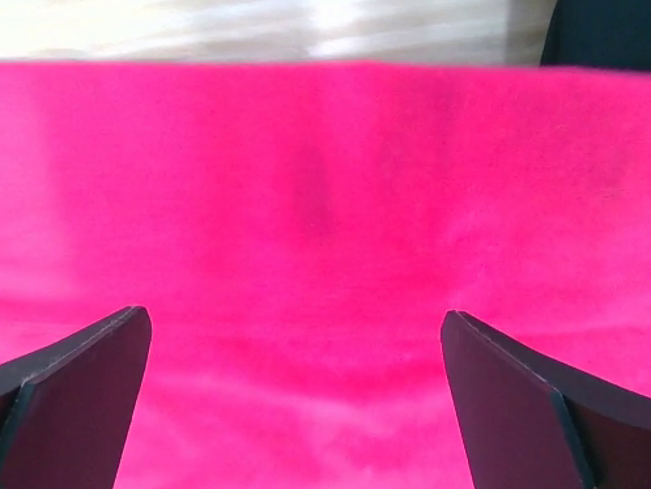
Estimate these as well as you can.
- Range to the surface at [632, 347]? Answer in meters.
- 0.20m
- Kindly provide the distance between the surface at [565, 385] and the surface at [632, 347]. Answer in meters.
- 0.13m
- What's the depth to the surface at [140, 174]? Answer in meters.
- 0.21m
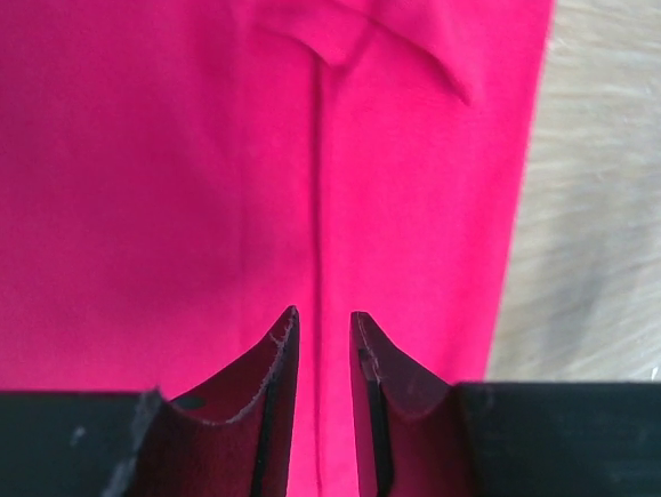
- Range to the surface at [88, 374]? Answer in meters.
- 0.14m
- Kindly provide the distance between the surface at [488, 138] and the surface at [386, 175]. Answer in meters.
- 0.05m
- What's the depth to the surface at [332, 291]? Answer in meters.
- 0.18m
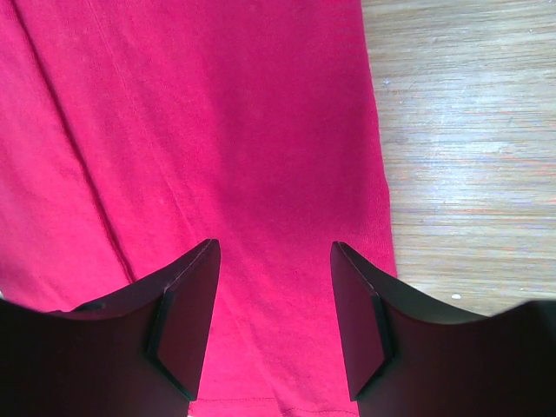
- Range to the surface at [57, 175]? Answer in meters.
- 0.19m
- Kindly provide the distance between the surface at [151, 312] and the surface at [175, 176]. Answer in meters.
- 0.11m
- What's the depth to the surface at [281, 355]? Answer in meters.
- 0.21m
